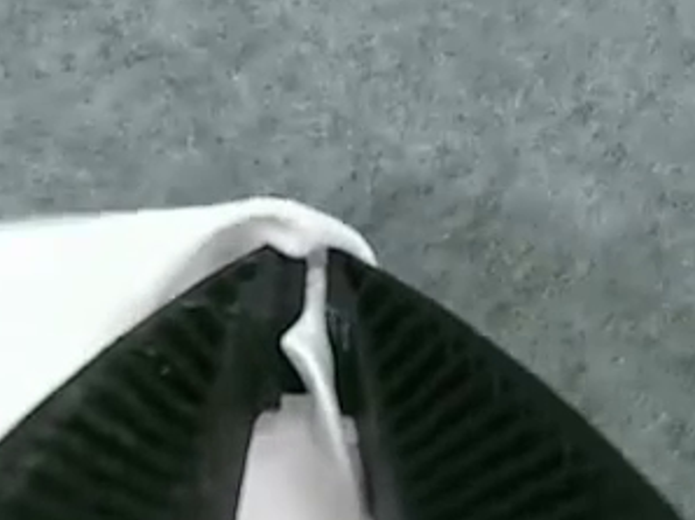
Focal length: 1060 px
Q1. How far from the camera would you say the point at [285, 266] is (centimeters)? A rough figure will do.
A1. about 13 centimeters

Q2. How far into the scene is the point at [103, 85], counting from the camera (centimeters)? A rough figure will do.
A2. about 18 centimeters

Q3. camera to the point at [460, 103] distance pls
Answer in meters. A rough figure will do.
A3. about 0.19 meters

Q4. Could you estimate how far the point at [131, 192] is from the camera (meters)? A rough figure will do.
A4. about 0.18 meters

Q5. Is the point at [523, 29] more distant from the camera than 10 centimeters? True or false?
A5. true

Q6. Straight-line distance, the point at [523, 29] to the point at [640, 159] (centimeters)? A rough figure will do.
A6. about 3 centimeters

